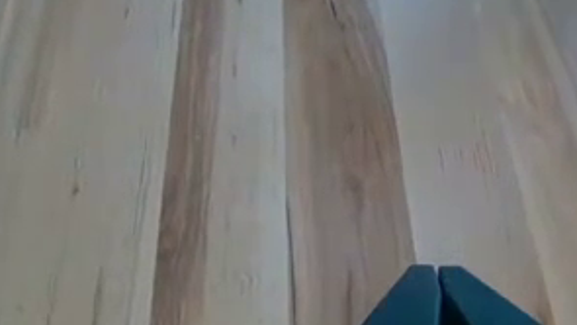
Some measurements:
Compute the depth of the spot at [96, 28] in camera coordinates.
About 28.8 centimeters from the camera.
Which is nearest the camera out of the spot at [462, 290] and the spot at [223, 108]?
The spot at [462, 290], I think.
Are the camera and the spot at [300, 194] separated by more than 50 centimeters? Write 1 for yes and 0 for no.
0
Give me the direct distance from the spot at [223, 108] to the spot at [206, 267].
Around 6.9 centimeters, point to point.
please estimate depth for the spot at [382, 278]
The depth is 21.4 centimeters.
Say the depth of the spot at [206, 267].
Somewhere near 22.0 centimeters.
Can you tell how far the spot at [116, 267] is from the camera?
Its depth is about 22.1 centimeters.
